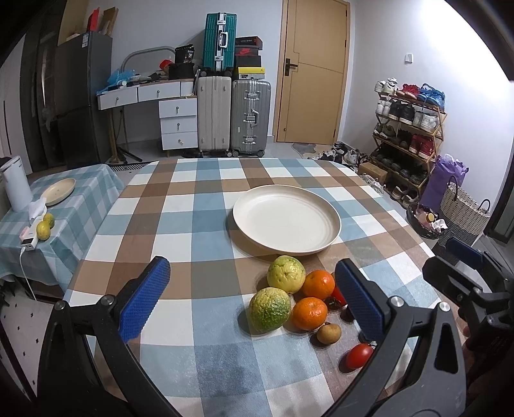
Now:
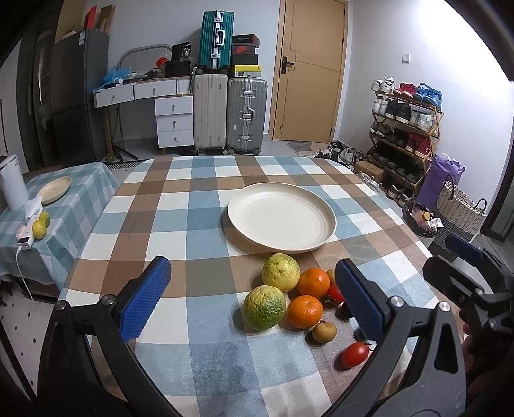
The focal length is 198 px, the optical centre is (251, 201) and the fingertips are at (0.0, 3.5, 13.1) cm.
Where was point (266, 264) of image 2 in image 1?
[272, 266]
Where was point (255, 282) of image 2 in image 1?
[260, 284]
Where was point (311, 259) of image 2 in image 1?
[316, 261]
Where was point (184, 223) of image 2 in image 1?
[189, 225]
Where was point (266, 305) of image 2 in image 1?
[272, 307]
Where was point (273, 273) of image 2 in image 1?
[278, 275]
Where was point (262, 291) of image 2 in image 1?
[268, 293]
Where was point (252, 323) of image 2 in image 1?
[258, 325]
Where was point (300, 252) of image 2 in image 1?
[305, 254]
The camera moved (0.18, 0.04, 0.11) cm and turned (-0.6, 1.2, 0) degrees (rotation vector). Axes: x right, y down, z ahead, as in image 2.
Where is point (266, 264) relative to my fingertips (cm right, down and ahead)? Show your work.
Same point in image 1: (272, 266)
Lens distortion: small
With the camera's turn undone = (272, 266) rotated by (0.6, -1.2, 0) degrees = (268, 264)
Parallax in x = 268 - 266 = 2 px, too small to triangulate
Depth ~ 23.8 cm
Right of the camera ~ 1.9 cm
Down from the camera ~ 7.9 cm
Offset = (right, down, depth) - fingertips = (1.9, 7.9, 23.8) - (0.0, 3.5, 13.1) = (1.9, 4.4, 10.7) cm
Would the fingertips close on that exact spot? no
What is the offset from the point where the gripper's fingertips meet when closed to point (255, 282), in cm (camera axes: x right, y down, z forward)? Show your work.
Same point in image 1: (260, 284)
Lens distortion: small
With the camera's turn undone = (260, 284) rotated by (0.6, -1.2, 0) degrees = (256, 282)
Parallax in x = 256 - 255 = 1 px, too small to triangulate
Depth ~ 25.4 cm
Right of the camera ~ 0.6 cm
Down from the camera ~ 11.1 cm
Offset = (right, down, depth) - fingertips = (0.6, 11.1, 25.4) - (0.0, 3.5, 13.1) = (0.6, 7.6, 12.3) cm
Would the fingertips close on that exact spot? no
